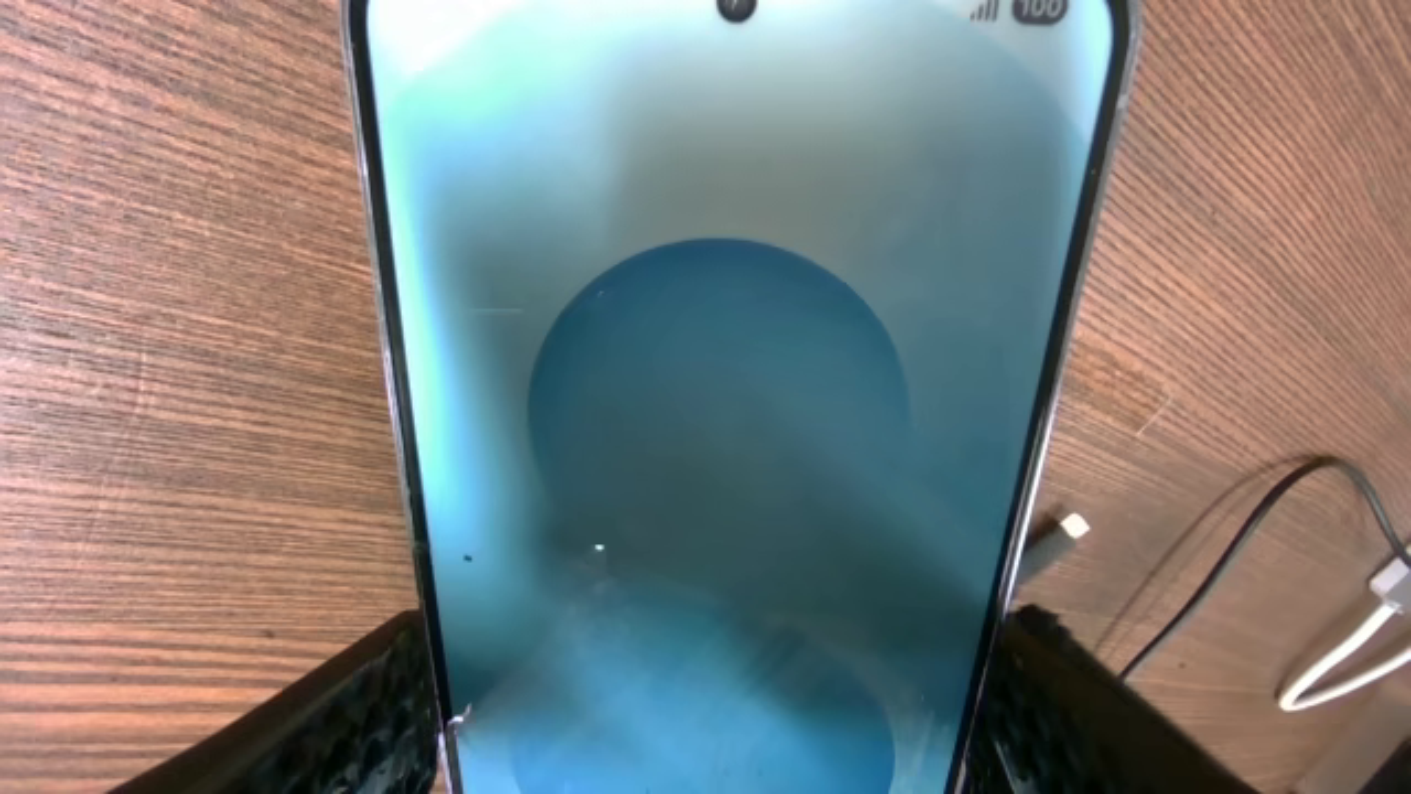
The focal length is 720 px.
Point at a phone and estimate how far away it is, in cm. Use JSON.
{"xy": [733, 206], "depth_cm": 6.9}
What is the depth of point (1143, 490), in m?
0.257
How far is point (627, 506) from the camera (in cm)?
8.0
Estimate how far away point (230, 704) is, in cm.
15.4
